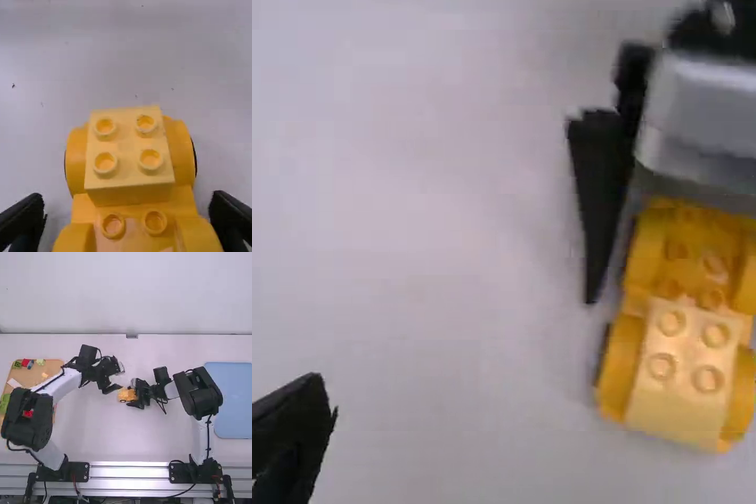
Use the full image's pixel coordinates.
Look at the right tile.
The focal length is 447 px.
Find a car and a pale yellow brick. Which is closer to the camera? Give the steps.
Car: at (694, 247), depth ≈ 18.7 cm
Pale yellow brick: at (685, 358), depth ≈ 15.8 cm
Comparison: 15.8 < 18.7
Closer: pale yellow brick
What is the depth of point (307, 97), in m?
0.256
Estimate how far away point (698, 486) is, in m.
0.179
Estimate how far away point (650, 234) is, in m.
0.183
